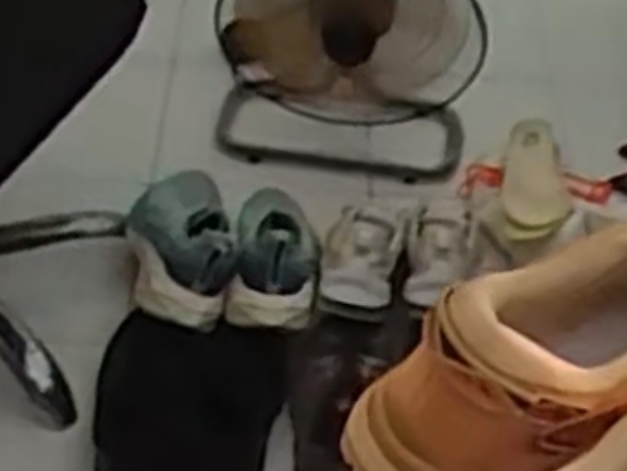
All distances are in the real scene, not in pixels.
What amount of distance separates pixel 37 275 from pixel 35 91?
21.7 centimetres

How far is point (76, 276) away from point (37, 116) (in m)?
0.197

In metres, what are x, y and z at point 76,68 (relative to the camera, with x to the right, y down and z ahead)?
(-0.272, -0.192, 1.452)

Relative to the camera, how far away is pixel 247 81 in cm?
172.9

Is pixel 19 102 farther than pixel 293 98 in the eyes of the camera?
No

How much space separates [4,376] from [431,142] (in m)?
0.680

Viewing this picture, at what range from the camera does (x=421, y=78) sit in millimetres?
1717

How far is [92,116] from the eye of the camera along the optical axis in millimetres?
1878

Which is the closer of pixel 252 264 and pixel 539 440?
pixel 539 440

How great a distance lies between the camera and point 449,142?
69.19 inches

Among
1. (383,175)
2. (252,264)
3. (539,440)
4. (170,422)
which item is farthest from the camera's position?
(383,175)

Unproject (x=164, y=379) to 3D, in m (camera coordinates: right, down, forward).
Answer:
(-0.172, 0.167, 1.457)

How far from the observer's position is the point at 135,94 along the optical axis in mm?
1848

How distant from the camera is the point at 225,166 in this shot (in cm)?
171.8

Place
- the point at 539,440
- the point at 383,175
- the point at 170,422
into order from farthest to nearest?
the point at 383,175 → the point at 170,422 → the point at 539,440

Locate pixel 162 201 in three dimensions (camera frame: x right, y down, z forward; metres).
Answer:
(-0.174, -0.040, 1.456)

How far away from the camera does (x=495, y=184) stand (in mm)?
1641

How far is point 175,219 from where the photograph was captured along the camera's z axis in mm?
1445

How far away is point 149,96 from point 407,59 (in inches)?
15.70

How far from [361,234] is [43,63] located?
438mm

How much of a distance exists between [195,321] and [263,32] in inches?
20.11

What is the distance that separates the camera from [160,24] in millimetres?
1820
